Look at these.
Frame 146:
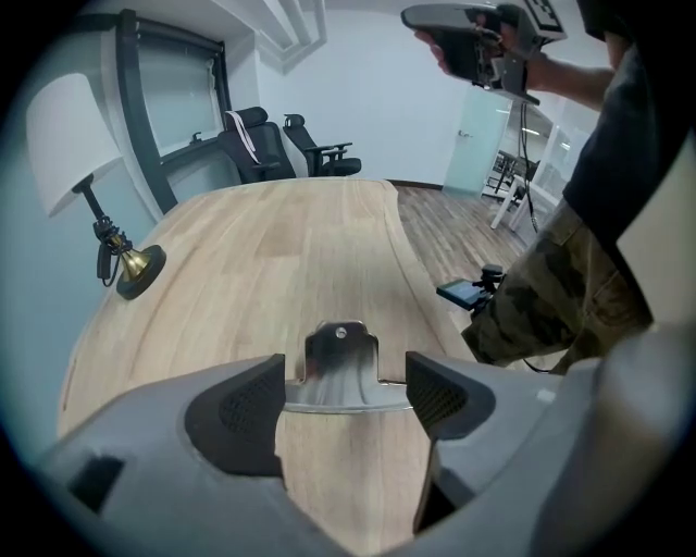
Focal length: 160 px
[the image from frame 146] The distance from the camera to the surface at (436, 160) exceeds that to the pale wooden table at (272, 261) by 1.787 metres.
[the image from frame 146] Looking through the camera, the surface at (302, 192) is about 0.396 metres away.
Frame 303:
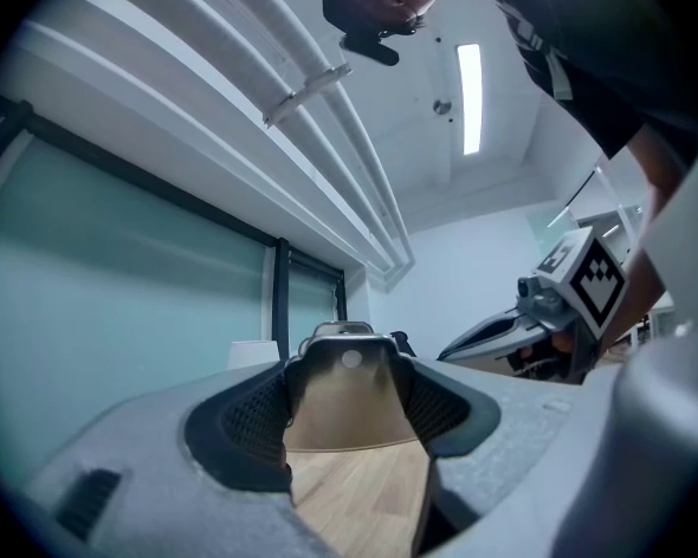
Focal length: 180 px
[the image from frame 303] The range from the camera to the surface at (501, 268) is 2.068 metres.
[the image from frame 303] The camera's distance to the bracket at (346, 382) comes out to 0.081 metres.
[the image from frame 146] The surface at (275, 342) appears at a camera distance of 0.156 metres.
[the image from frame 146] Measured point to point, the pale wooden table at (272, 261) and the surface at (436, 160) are 2.902 metres apart.
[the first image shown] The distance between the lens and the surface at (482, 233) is 1.629 metres.
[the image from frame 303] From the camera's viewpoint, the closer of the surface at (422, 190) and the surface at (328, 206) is the surface at (328, 206).
